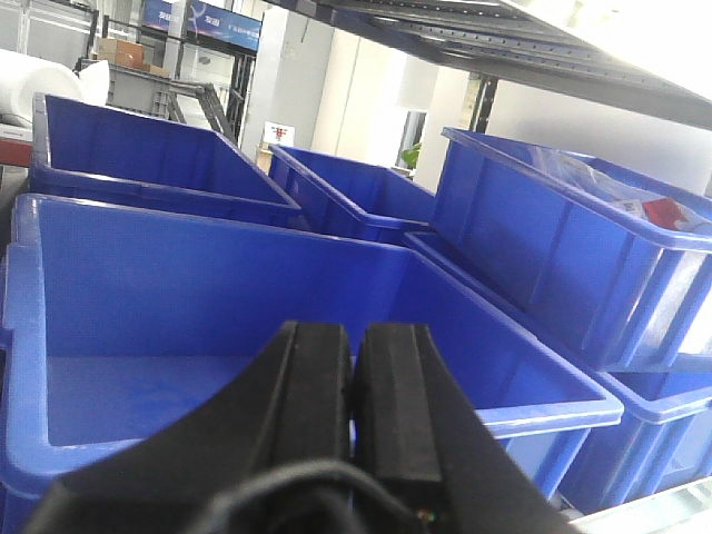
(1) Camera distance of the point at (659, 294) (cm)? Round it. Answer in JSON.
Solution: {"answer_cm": 60}
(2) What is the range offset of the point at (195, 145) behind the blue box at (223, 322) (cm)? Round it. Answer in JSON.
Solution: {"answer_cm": 46}
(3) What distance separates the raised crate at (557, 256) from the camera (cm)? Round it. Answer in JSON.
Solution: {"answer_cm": 69}
